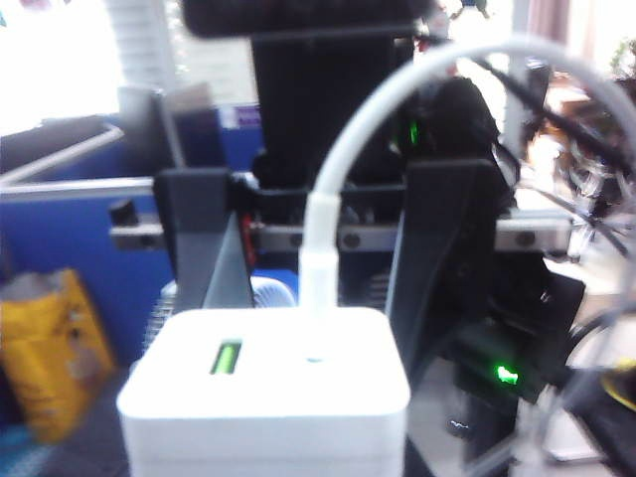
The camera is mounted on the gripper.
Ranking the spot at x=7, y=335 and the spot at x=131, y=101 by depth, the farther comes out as the spot at x=131, y=101.
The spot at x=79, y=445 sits 0.717 m from the camera.
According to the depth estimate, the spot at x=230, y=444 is 0.071 m from the camera.
